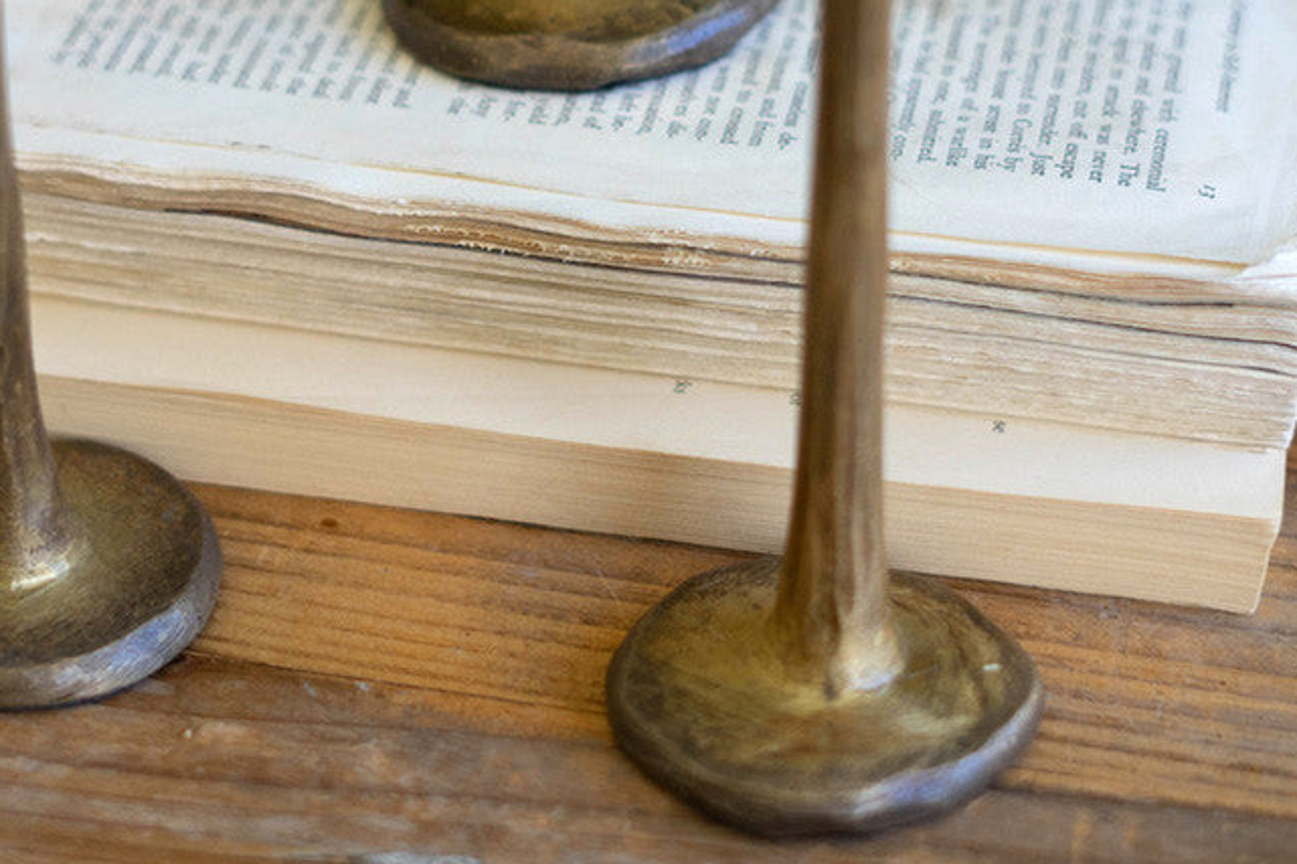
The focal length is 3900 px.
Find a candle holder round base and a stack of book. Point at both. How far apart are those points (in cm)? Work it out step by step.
Candle holder round base: pixel (806, 729), depth ≈ 45.8 cm
Stack of book: pixel (662, 203), depth ≈ 49.7 cm
Difference in the image plane ≈ 6.3 cm
Depth difference = 49.7 - 45.8 = 3.9 cm
Straight-line distance = √(difference in the image plane² + depth difference²) = √(6.3² + 3.9²) = 7.4 cm
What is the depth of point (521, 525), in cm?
50.9
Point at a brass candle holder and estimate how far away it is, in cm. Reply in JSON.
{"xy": [830, 612], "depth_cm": 45.8}
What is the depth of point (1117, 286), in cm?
48.2
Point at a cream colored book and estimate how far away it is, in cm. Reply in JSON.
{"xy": [593, 442], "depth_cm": 49.9}
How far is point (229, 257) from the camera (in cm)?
50.9
